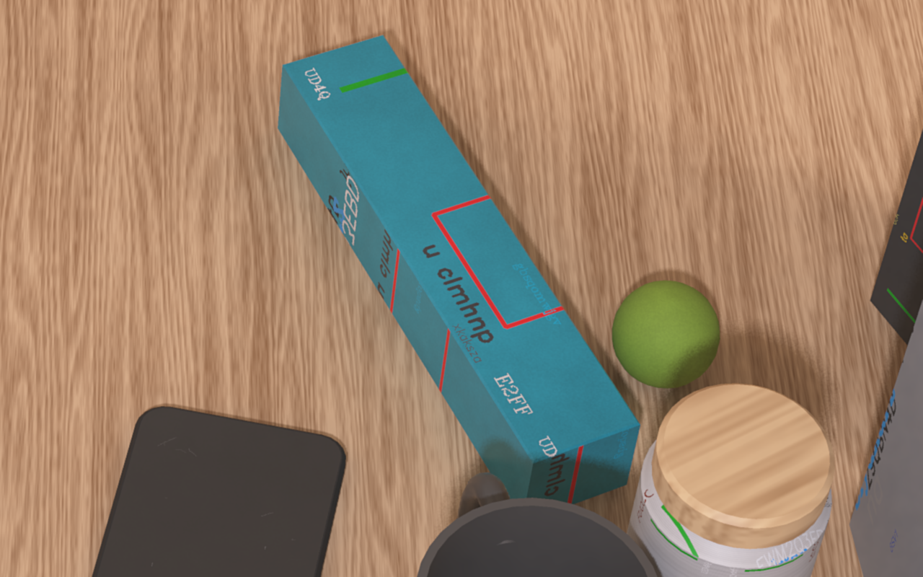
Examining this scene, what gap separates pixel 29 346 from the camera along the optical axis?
114.5cm

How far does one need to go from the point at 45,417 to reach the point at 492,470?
162 millimetres

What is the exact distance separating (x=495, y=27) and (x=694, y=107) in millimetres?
88

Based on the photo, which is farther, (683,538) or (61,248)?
(61,248)

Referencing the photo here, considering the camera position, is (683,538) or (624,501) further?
(624,501)

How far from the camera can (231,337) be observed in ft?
3.794

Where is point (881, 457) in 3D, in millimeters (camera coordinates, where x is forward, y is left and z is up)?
(1084, -145, -59)

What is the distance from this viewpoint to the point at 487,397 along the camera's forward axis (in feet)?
3.632

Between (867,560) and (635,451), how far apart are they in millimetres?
94

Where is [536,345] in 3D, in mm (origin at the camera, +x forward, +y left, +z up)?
(1119, -27, -20)

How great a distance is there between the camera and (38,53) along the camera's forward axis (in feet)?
4.064

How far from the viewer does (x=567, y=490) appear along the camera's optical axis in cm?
111.2

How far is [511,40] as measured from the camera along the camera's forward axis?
4.161ft

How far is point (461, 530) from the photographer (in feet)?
3.189

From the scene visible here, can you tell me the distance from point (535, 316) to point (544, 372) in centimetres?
2.6

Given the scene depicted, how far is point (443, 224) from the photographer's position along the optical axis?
1.152m

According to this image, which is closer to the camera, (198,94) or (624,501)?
(624,501)
